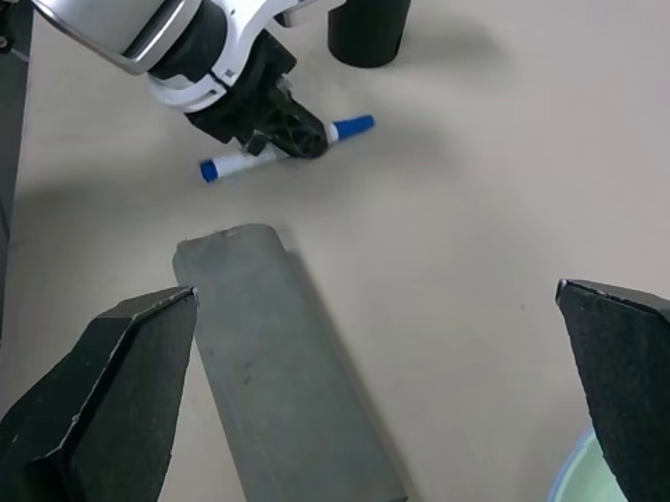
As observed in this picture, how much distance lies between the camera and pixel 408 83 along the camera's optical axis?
43.6 cm

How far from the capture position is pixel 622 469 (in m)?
0.085

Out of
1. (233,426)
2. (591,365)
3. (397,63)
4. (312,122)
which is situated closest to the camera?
(591,365)

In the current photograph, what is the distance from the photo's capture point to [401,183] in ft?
1.199

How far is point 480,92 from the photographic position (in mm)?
437

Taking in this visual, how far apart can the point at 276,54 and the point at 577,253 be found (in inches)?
8.52

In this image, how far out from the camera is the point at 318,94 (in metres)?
0.420

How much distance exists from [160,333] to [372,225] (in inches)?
10.29

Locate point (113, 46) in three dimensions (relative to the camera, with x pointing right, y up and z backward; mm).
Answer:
(-100, 92, -240)

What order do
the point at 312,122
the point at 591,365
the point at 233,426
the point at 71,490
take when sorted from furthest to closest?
the point at 312,122 → the point at 233,426 → the point at 591,365 → the point at 71,490

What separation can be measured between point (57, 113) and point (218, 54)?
0.604 feet

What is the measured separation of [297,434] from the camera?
23.4 cm

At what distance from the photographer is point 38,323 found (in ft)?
0.926

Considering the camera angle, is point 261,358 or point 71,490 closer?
point 71,490

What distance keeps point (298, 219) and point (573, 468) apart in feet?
0.642

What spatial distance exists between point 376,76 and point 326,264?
0.195 m

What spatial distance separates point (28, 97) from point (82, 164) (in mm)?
97

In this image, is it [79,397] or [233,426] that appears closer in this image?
[79,397]

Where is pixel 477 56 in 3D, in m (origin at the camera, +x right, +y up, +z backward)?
(0.122, 0.167, -0.468)

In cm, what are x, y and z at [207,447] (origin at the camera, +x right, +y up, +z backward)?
(-5.7, -8.8, -24.3)

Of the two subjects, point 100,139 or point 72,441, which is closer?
point 72,441

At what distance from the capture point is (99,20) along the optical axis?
0.227 m

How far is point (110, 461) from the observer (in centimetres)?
6.6
